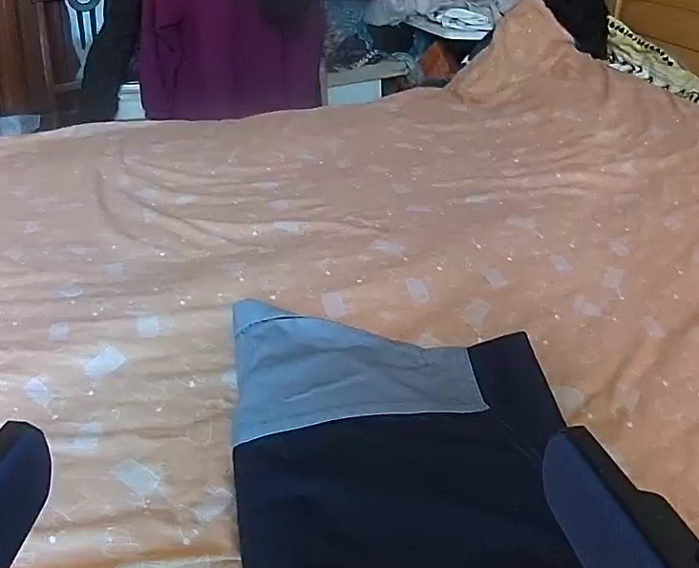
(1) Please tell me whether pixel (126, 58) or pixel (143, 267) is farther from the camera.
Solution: pixel (126, 58)
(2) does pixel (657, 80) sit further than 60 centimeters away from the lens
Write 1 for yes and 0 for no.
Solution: 1
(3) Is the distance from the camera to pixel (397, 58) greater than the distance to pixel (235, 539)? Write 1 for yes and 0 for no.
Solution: 1
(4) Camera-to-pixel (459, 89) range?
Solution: 140 centimeters
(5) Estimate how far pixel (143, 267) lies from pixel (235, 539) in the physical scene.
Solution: 42 centimeters
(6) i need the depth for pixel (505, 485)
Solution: 41 centimeters
